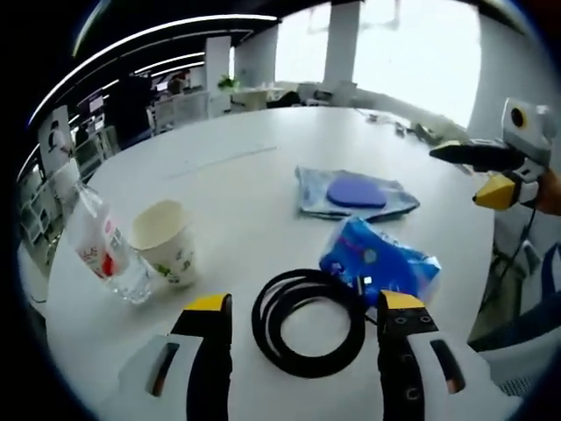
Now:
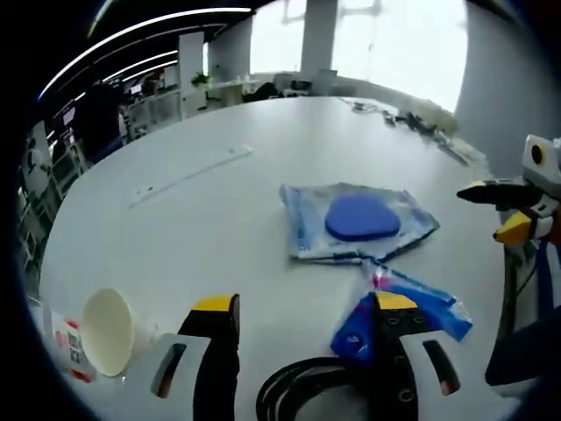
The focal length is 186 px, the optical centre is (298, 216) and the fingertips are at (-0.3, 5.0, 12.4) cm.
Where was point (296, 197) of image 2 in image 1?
[306, 174]
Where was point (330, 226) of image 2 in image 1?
[330, 195]
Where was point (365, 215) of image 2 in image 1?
[359, 192]
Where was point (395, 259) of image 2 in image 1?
[379, 223]
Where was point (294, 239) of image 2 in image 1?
[302, 200]
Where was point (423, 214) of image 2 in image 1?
[408, 197]
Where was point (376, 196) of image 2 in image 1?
[370, 181]
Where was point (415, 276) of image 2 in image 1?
[394, 237]
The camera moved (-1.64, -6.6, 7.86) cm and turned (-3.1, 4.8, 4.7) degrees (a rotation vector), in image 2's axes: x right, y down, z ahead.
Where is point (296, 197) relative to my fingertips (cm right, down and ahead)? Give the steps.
In image 1: (306, 174)
Lens distortion: small
Corrected for the turn = (306, 174) rotated by (3.1, -4.8, -4.7) degrees = (286, 163)
Shift in y = 163 - 197 = -34 px
Pixels from centre = 163 - 216 = -53 px
Depth = (focal length * move down - pixels from centre * move ahead) / shift = (186 * (-6.6) - (-53) * 7.86) / (-34) = (-1227.6 - (-416.58)) / (-34) = -811.02 / (-34) = 23.9 cm
Right of the camera = (x - centre x) * depth / focal length = (296 - 298) * 23.9 / 186 = -0.3 cm
Down from the camera = (y - centre y) * depth / focal length = (197 - 216) * 23.9 / 186 = -2.4 cm
From the fingertips = (right, down, depth) - fingertips = (-0.3, -2.4, 23.9) - (-0.3, 5.0, 12.4) = (0.0, -7.4, 11.5) cm
Is that point where the fingertips would close? no
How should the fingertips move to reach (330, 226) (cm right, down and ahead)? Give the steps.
In image 1: (330, 195)
Lens distortion: small
Corrected for the turn = (330, 195) rotated by (3.1, -4.8, -4.7) degrees = (312, 183)
Shift in y = 183 - 226 = -43 px
Pixels from centre = 183 - 216 = -33 px
Depth = (focal length * move down - pixels from centre * move ahead) / shift = (186 * (-6.6) - (-33) * 7.86) / (-43) = (-1227.6 - (-259.38)) / (-43) = -968.22 / (-43) = 22.5 cm
Right of the camera = (x - centre x) * depth / focal length = (330 - 298) * 22.5 / 186 = 3.9 cm
Down from the camera = (y - centre y) * depth / focal length = (226 - 216) * 22.5 / 186 = 1.2 cm
From the fingertips = (right, down, depth) - fingertips = (3.9, 1.2, 22.5) - (-0.3, 5.0, 12.4) = (4.2, -3.8, 10.1) cm
Is that point where the fingertips would close? no
